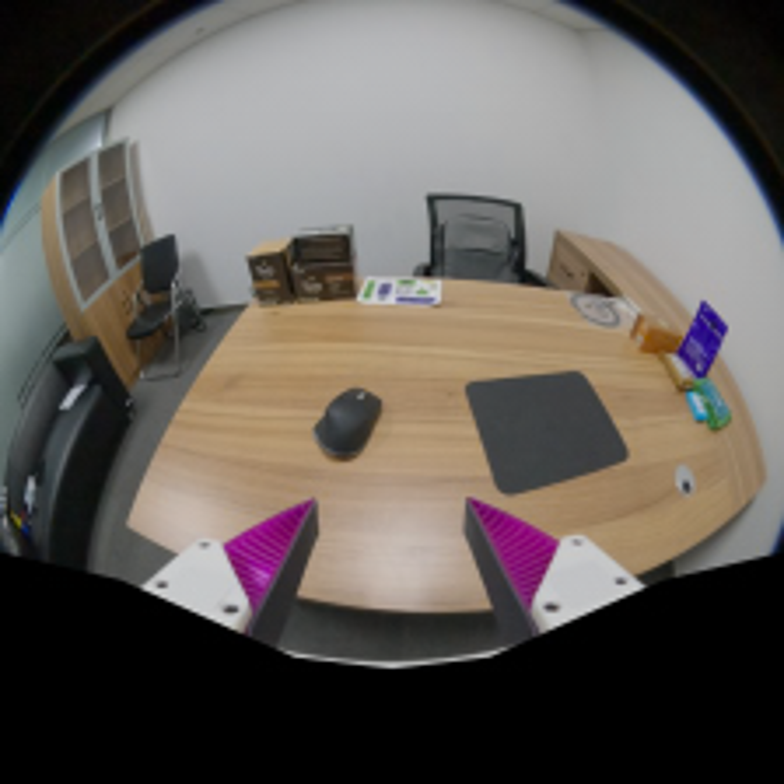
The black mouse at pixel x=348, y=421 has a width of 0.062 meters.
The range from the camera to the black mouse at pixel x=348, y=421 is 0.405 meters.
